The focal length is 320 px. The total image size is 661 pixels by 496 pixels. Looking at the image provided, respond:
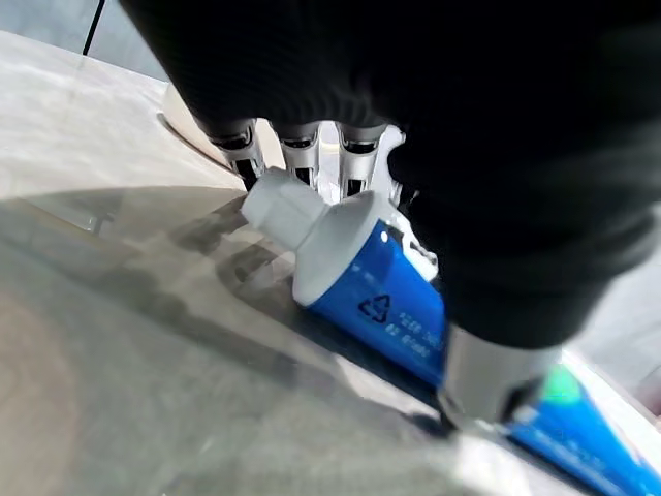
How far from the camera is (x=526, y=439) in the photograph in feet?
0.52

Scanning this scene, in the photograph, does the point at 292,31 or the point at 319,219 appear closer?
the point at 292,31

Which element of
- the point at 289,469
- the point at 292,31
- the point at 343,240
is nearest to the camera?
the point at 292,31

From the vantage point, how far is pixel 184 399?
8.6cm

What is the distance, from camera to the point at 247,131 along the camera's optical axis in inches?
4.49

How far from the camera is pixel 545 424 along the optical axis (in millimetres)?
152

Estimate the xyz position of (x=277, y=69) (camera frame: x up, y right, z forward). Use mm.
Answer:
(44, -13, 72)

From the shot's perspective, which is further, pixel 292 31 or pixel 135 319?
pixel 135 319

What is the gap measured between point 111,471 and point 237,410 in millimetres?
32

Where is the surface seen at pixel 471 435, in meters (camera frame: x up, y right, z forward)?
(-0.077, 0.062, 0.148)

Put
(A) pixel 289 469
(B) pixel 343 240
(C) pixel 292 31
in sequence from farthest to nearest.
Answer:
1. (B) pixel 343 240
2. (A) pixel 289 469
3. (C) pixel 292 31

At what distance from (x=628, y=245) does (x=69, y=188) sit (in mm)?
168

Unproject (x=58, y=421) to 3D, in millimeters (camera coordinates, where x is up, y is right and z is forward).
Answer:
(-32, -57, 66)

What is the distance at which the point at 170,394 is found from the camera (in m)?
0.09

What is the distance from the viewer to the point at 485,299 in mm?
76

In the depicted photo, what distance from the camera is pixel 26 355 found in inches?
2.84

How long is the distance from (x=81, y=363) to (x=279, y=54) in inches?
3.32

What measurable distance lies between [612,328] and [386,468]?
29.83 inches

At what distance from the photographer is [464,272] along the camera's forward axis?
0.241 ft

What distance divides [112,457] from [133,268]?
63 millimetres

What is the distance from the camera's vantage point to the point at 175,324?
102 mm

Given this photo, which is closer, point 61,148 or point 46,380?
point 46,380
